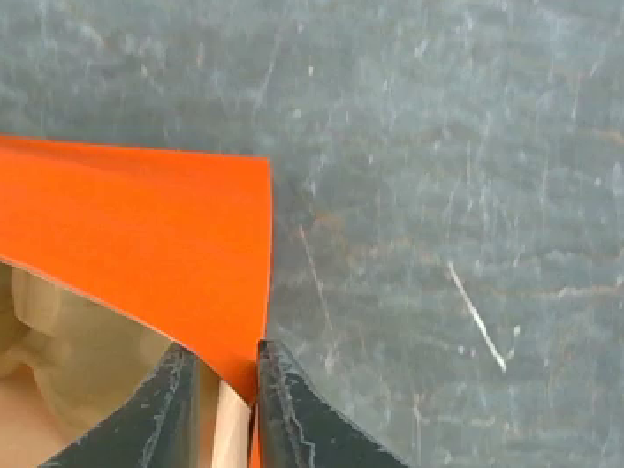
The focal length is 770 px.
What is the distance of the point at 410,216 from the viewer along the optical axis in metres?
0.454

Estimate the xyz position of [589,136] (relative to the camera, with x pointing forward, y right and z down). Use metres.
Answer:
(0.473, 0.163, -0.057)

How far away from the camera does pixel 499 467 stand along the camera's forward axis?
1.457 ft

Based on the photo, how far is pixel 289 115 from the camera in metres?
0.451

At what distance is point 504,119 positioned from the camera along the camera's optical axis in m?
0.468

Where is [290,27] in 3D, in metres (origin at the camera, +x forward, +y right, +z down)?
(0.457, -0.014, -0.121)

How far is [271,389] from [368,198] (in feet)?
1.131

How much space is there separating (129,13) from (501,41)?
0.220m

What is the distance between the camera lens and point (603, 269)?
0.465 metres

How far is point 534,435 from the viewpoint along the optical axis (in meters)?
0.449

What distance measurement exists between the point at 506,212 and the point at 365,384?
0.130 m

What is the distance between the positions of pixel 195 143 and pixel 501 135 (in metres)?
0.180

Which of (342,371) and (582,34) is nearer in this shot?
(342,371)

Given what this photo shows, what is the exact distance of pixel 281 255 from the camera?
441mm

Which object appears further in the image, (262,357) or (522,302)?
(522,302)

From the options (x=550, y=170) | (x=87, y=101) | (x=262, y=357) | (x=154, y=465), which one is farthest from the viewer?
(x=550, y=170)

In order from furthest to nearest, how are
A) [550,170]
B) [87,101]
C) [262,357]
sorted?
[550,170], [87,101], [262,357]

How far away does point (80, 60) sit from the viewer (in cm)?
43.8

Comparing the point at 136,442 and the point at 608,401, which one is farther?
the point at 608,401

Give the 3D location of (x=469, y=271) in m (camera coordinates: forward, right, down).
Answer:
(0.455, 0.090, 0.022)

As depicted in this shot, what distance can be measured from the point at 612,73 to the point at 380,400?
0.786ft

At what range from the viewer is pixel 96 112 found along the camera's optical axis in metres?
0.436

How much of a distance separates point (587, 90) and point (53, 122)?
0.316 m
